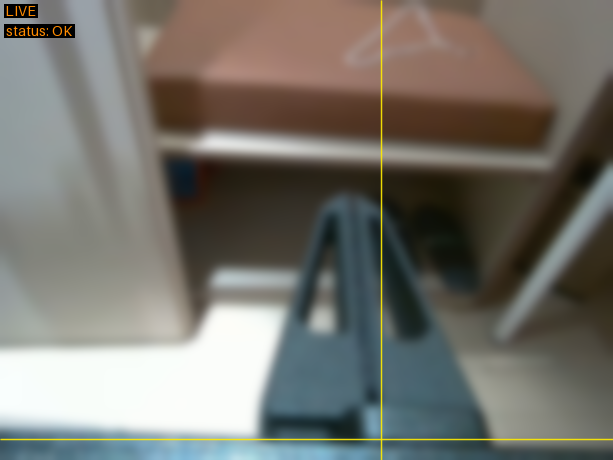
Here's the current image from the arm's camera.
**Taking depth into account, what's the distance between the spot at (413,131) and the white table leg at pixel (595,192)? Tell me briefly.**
Around 0.304 meters.

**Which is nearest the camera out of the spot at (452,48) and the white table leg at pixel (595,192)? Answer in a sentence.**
The nearer one is the white table leg at pixel (595,192).

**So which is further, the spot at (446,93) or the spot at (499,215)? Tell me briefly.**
Looks like the spot at (499,215).

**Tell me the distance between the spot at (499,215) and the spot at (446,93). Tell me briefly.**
Somewhere around 0.329 meters.

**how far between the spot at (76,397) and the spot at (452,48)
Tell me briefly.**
Around 0.988 meters, point to point.

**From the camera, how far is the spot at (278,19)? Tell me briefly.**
0.809 meters.

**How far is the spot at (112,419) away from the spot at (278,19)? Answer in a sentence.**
I'd say 0.827 meters.

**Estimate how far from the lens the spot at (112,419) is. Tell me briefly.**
0.757 meters or so.

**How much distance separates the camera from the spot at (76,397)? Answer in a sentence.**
The spot at (76,397) sits about 0.776 meters away.

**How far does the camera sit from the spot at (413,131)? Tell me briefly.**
Approximately 0.710 meters.

